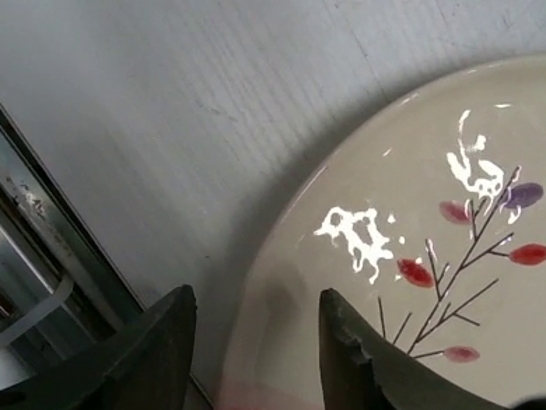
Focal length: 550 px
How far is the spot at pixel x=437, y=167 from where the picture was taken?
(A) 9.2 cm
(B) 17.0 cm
B
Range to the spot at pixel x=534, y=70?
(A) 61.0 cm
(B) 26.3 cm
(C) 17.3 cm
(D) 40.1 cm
C
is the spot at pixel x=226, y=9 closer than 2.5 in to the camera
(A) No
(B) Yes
A
